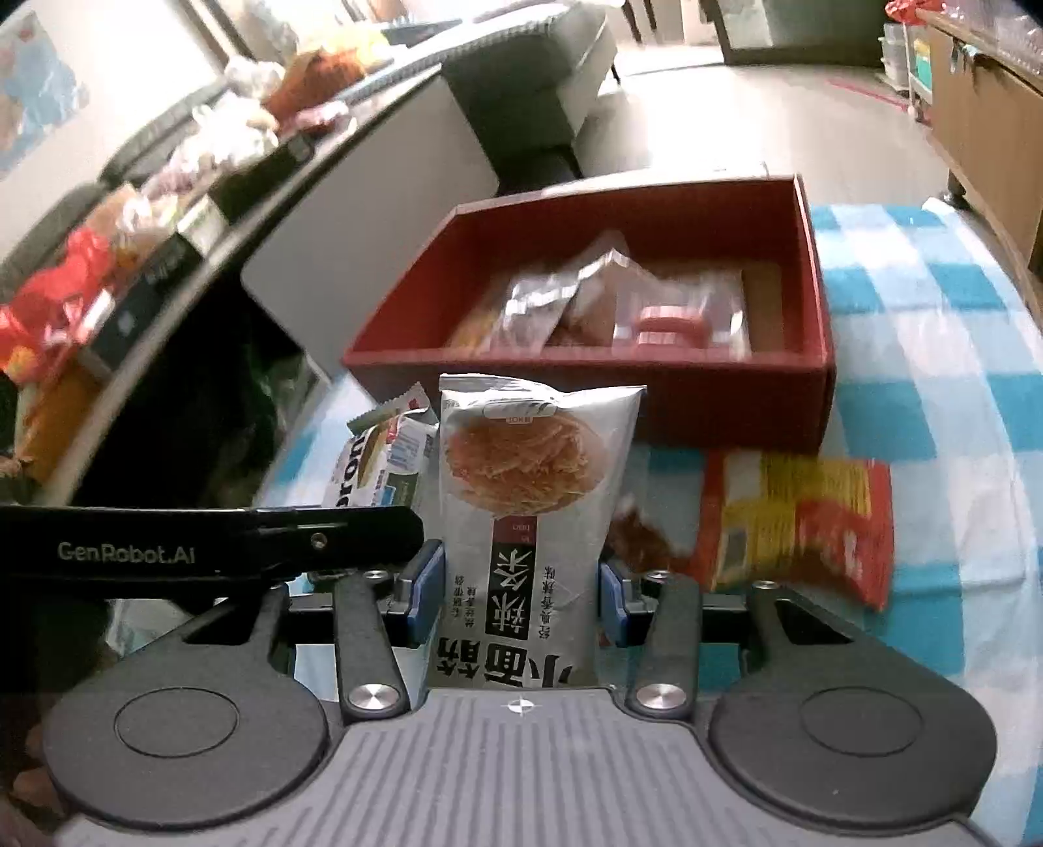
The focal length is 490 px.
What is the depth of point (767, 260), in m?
0.303
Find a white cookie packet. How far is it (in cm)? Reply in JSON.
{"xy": [530, 474], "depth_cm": 13.3}
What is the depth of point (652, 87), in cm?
129.1
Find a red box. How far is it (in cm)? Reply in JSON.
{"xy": [766, 401], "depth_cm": 19.6}
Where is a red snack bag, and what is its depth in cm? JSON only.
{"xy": [783, 518], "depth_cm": 19.0}
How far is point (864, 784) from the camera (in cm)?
3.3
